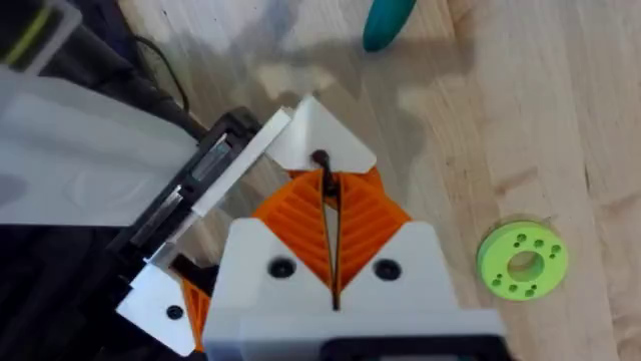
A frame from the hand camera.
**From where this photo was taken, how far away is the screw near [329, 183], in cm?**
It's roughly 18.5 cm from the lens.

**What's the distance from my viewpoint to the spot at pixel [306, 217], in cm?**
16.4 cm.

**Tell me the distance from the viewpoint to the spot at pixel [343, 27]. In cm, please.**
About 34.3 cm.

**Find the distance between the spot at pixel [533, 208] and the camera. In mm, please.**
Depth: 388 mm.

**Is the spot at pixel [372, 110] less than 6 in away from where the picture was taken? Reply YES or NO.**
NO

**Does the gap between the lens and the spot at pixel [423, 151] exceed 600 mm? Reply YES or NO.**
NO

